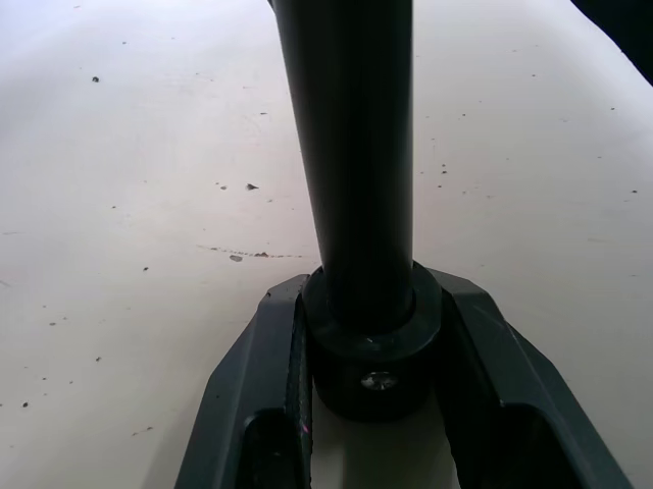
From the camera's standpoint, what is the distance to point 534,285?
10.6 cm

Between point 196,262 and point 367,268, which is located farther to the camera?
point 196,262

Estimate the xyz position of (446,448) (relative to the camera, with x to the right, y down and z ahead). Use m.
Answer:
(0.025, 0.043, 0.083)

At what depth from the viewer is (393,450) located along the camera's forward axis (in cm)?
8.4

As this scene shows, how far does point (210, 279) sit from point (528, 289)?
0.09 m

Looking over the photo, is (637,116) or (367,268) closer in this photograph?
(367,268)

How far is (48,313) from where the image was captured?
11.1 centimetres

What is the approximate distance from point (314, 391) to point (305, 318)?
22 mm

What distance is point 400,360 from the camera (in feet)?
0.22

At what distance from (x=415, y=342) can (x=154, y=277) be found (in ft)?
0.27

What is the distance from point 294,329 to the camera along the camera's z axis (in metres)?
0.07

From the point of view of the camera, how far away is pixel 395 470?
0.08m

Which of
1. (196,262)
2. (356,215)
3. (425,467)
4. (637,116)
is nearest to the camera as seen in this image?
(356,215)

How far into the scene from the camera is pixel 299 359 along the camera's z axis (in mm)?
65

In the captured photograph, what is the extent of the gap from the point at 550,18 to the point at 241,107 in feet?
0.65

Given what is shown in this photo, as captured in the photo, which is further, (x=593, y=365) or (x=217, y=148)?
(x=217, y=148)

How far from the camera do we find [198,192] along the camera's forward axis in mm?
144

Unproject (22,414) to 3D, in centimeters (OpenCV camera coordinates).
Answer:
(-7.1, 4.0, 9.2)

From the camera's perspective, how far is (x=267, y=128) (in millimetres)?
171

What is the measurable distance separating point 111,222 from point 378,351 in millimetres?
109

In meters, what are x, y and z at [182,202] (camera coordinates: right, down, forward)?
(-0.051, -0.015, 0.141)

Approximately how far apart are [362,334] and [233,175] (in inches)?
3.84

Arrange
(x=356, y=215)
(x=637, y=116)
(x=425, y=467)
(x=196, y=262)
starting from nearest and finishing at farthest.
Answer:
(x=356, y=215), (x=425, y=467), (x=196, y=262), (x=637, y=116)
